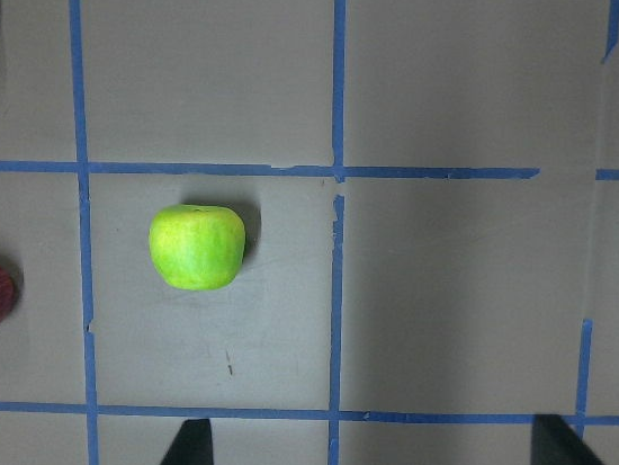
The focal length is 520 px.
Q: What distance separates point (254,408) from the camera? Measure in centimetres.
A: Its depth is about 51.6 centimetres.
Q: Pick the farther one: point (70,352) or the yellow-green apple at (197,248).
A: point (70,352)
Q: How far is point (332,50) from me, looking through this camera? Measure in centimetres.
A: 47.4 centimetres from the camera.
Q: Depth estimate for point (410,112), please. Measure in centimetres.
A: Point (410,112) sits about 47.6 centimetres away.
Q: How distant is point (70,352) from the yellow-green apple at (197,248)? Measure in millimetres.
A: ~203 millimetres
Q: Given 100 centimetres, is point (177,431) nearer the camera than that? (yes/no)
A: Yes.
